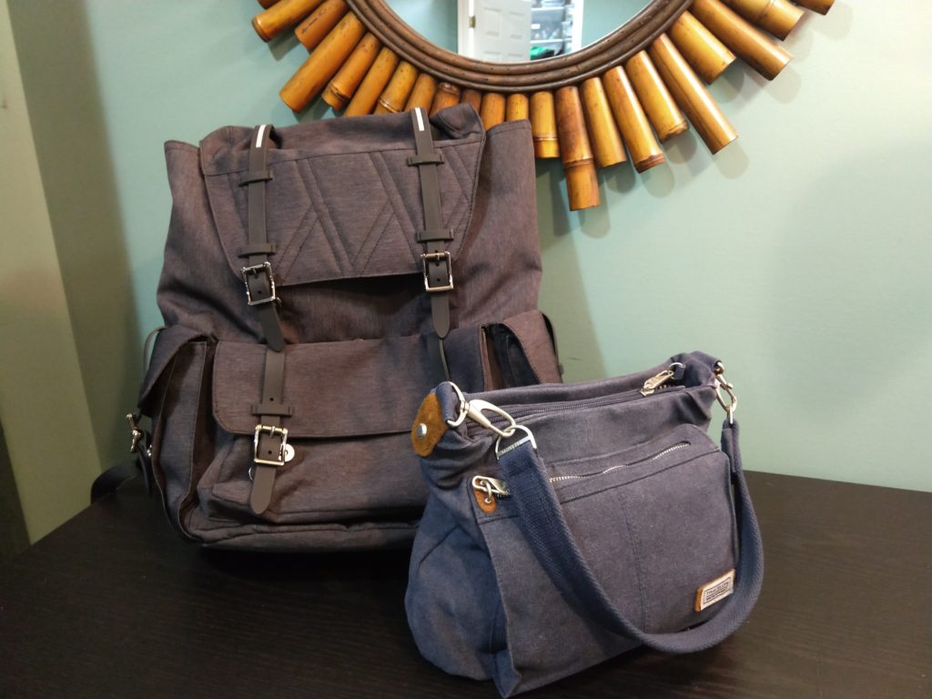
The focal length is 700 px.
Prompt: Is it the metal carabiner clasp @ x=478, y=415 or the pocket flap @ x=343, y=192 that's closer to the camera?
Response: the metal carabiner clasp

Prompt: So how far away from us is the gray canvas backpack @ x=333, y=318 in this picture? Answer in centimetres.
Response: about 66.4 cm

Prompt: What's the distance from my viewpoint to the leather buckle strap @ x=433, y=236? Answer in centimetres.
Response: about 63.3 cm

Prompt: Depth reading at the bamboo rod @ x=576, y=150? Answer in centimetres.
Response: about 72.7 cm

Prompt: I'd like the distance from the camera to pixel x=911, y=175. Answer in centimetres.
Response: about 68.0 cm

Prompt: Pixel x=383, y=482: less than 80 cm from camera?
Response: yes

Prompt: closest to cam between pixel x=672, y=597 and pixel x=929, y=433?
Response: pixel x=672, y=597

